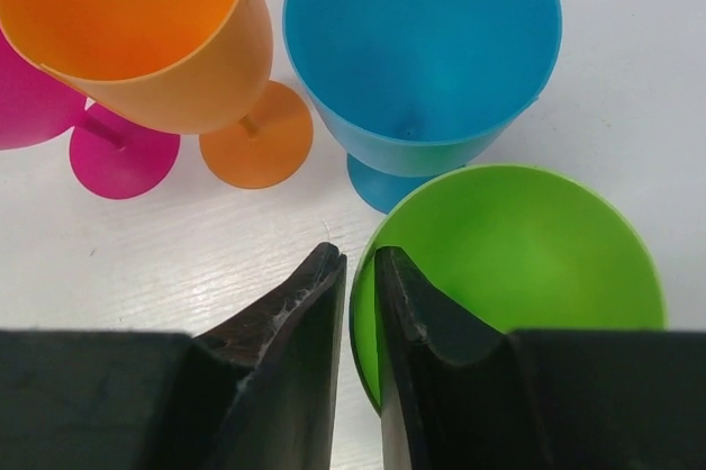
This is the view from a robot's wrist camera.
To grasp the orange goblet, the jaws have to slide left.
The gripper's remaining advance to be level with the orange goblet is 0.111 metres.
